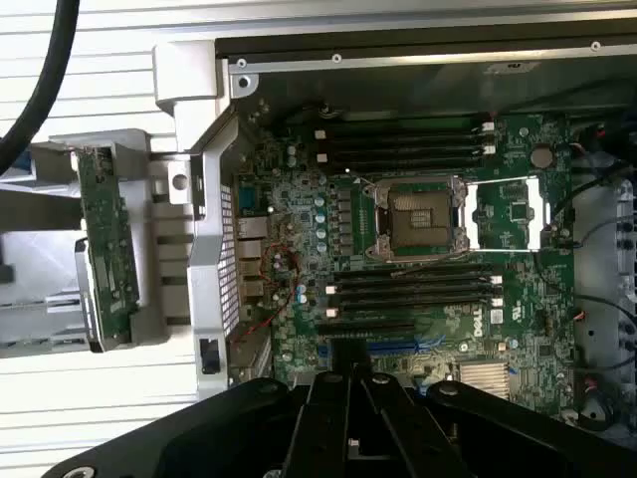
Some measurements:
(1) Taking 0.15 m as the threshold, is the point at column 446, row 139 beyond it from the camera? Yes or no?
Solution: Yes.
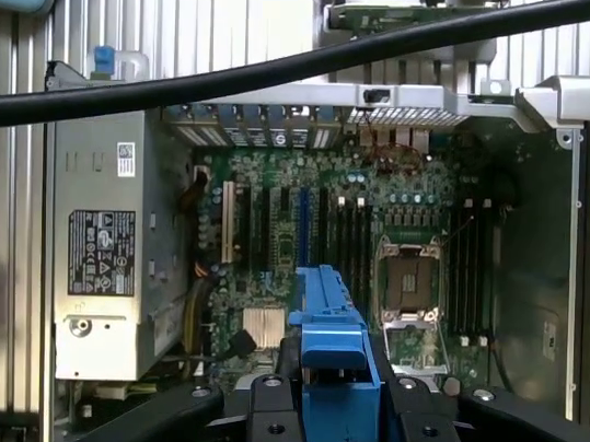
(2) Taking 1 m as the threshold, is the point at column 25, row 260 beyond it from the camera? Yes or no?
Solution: No.
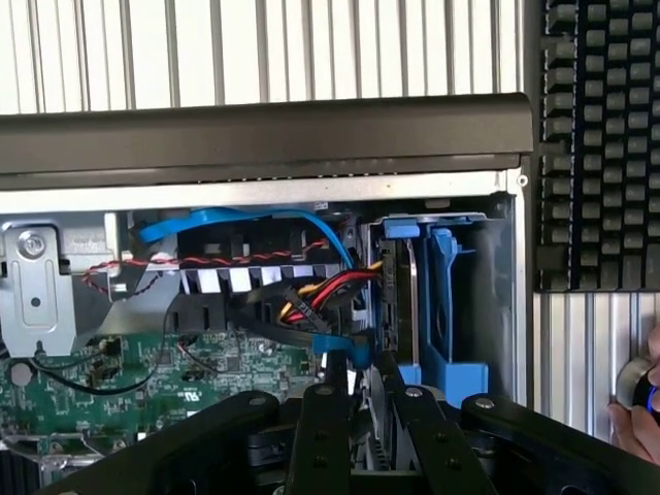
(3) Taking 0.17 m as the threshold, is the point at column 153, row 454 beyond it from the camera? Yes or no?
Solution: No.
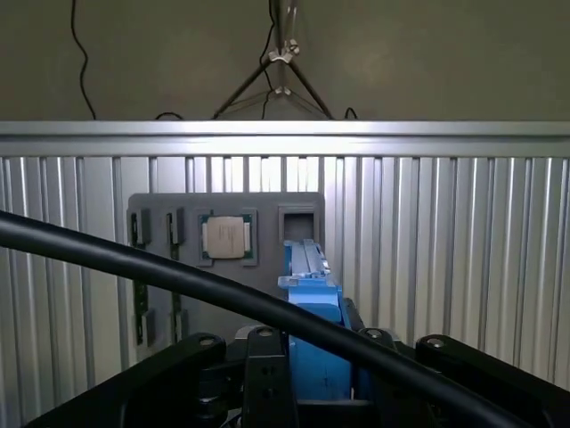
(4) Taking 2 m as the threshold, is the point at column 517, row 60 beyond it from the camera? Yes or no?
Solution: No.
